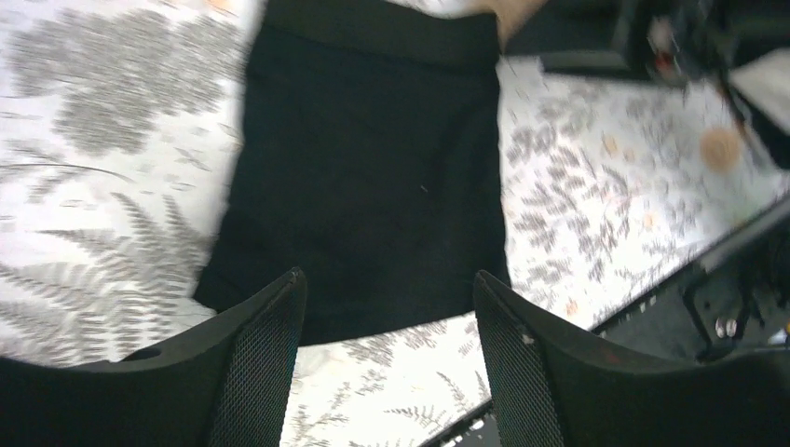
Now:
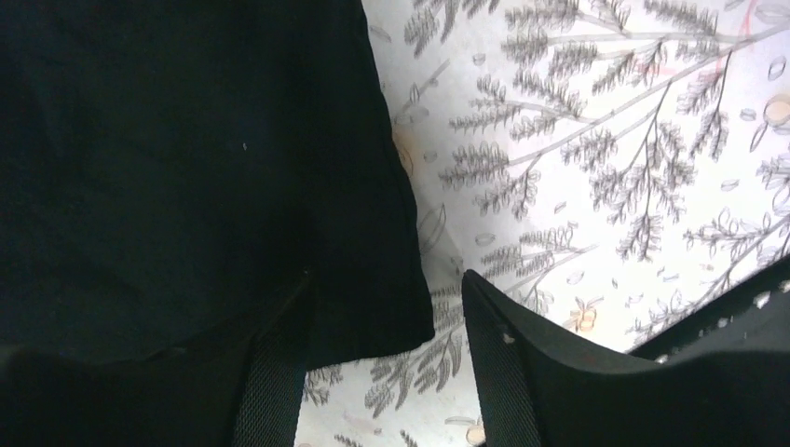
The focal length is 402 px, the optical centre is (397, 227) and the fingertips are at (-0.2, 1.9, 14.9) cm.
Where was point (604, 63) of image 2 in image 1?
[586, 187]
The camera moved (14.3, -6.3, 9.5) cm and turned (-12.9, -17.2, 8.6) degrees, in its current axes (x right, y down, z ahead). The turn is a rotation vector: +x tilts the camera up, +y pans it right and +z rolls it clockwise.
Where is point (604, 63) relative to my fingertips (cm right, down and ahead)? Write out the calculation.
In image 1: (586, 187)
Lens distortion: small
Corrected for the turn = (586, 187) rotated by (12.9, 17.2, -8.6) degrees = (765, 22)
Disparity in x = 765 - 604 = 161 px
Pixels from centre = 765 - 397 = 368 px
Depth = (focal length * move right - pixels from centre * move ahead) / disparity = (402 * 14.3 - 368 * 9.5) / 161 = (5748.6 - 3496) / 161 = 2252.6 / 161 = 14.0 cm
Right of the camera = (x - centre x) * depth / focal length = (604 - 397) * 14.0 / 402 = 7.2 cm
Down from the camera = (y - centre y) * depth / focal length = (63 - 227) * 14.0 / 402 = -5.7 cm
From the fingertips = (right, down, depth) - fingertips = (7.2, -5.7, 14.0) - (-0.2, 1.9, 14.9) = (7.4, -7.6, -0.9) cm
Is that point where the fingertips would close? no
